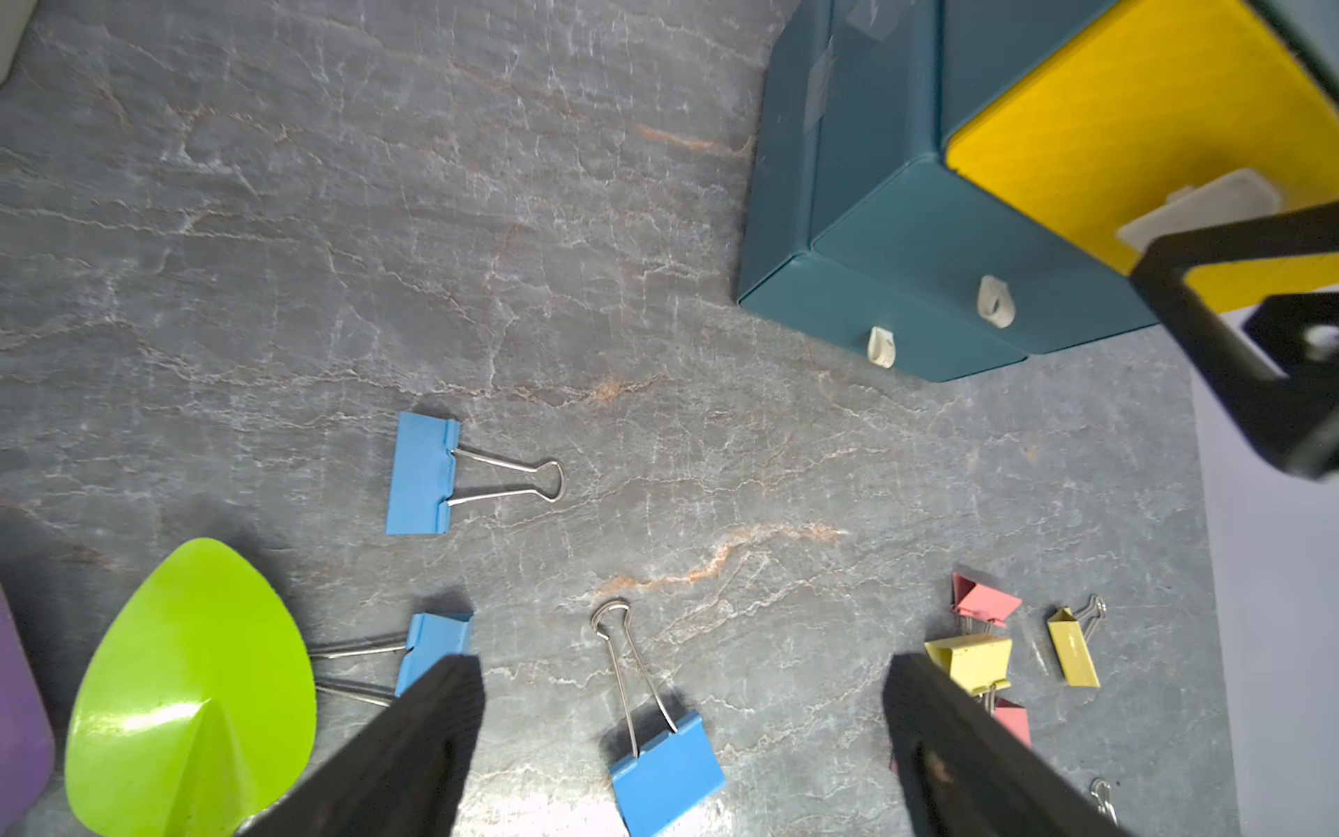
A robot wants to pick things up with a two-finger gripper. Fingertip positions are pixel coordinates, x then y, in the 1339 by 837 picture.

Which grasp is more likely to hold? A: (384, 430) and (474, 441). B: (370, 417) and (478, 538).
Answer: A

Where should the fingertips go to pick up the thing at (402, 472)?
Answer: [[376, 561], [470, 400]]

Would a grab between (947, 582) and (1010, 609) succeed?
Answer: Yes

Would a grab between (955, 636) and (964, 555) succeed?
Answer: No

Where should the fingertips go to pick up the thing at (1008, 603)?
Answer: [[939, 586], [1015, 620]]

